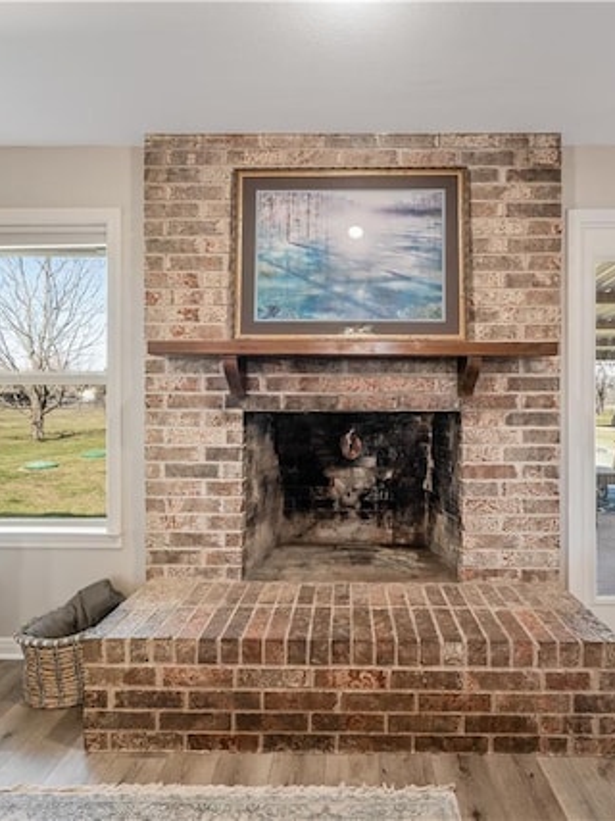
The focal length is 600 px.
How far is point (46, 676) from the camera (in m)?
2.205
